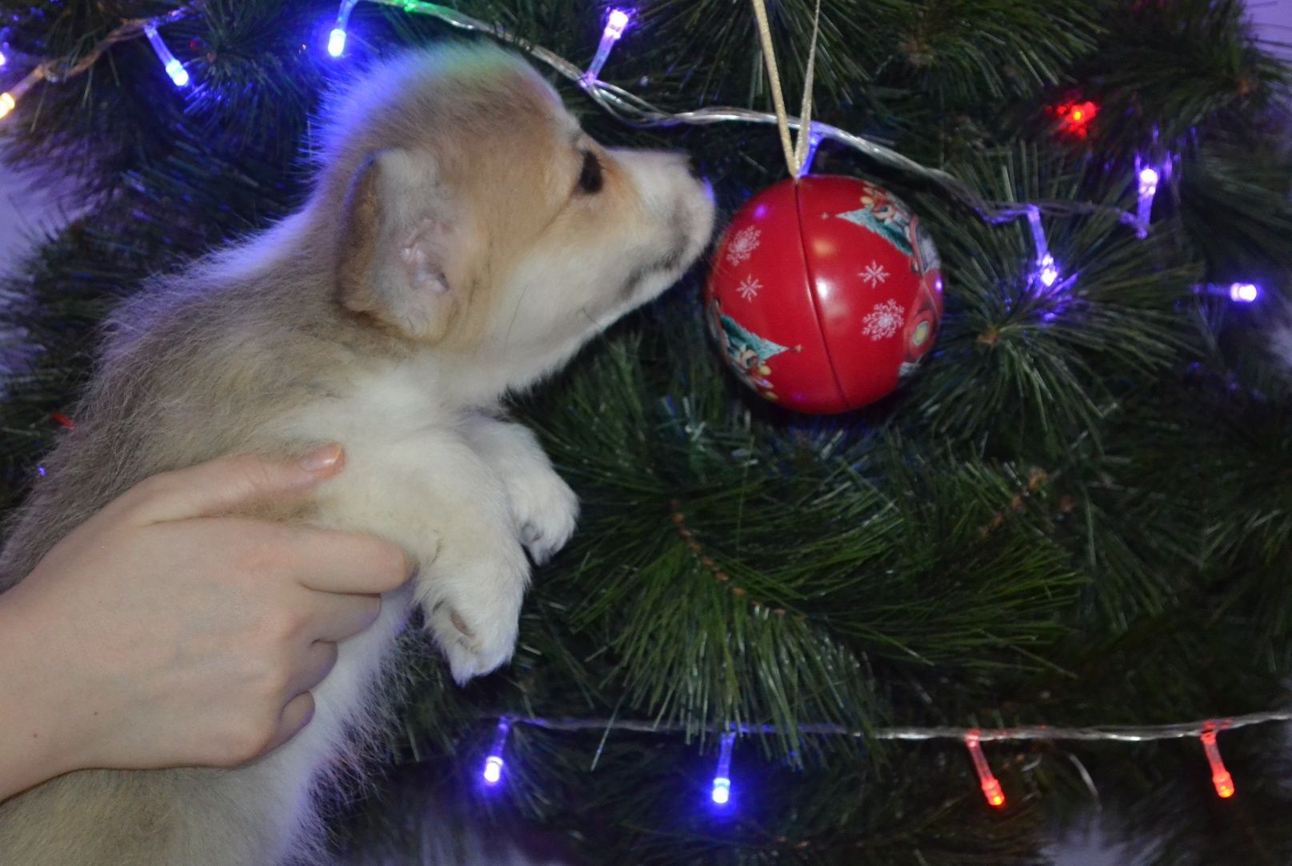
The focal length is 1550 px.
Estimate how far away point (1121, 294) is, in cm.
51.7
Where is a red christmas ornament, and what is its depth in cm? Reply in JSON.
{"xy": [823, 292], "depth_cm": 47.7}
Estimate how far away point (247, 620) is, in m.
0.509
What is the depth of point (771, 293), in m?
0.482
